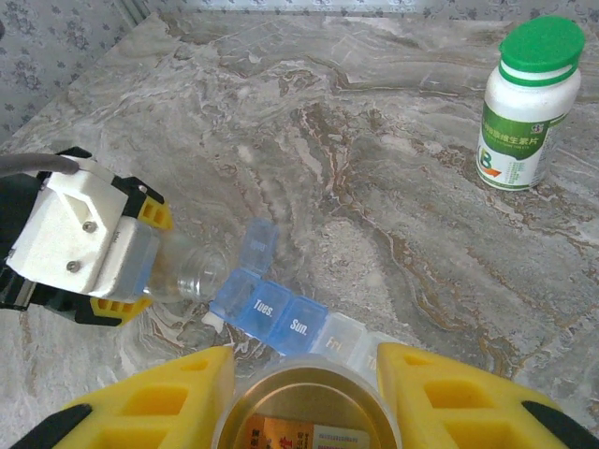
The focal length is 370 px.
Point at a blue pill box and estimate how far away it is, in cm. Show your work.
Location: (281, 323)
Edges: (283, 354), (313, 301)
Span in the image = sqrt((313 - 283)**2 + (354 - 301)**2) = 61 px
True span ~ 4.2 cm
Distance from the camera = focal length * true span / span in the image = 370 * 4.2 / 61 = 25.5 cm
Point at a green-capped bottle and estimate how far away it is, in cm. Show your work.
Location: (529, 102)
Edges: (486, 87), (566, 115)
Span in the image = sqrt((566 - 486)**2 + (115 - 87)**2) = 85 px
True span ~ 4.9 cm
Distance from the camera = focal length * true span / span in the image = 370 * 4.9 / 85 = 21.3 cm
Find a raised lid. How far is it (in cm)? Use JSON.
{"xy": [257, 248], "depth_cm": 30.9}
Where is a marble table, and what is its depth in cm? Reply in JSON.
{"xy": [374, 168], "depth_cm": 32.5}
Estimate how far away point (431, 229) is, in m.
0.277
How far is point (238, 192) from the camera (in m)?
0.359
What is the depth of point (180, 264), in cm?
24.7
